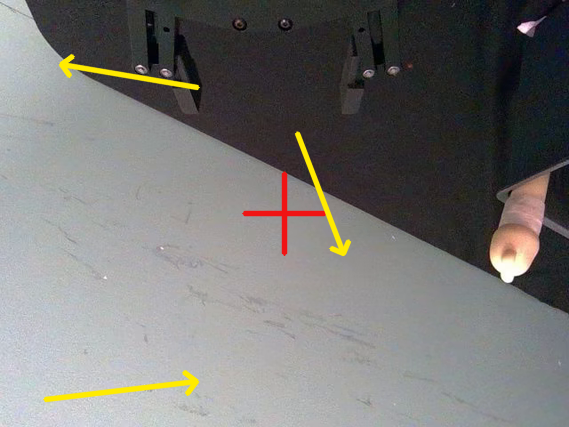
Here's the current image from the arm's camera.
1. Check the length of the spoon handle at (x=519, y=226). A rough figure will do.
5 centimetres.
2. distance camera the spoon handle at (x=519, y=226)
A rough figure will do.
15 centimetres.
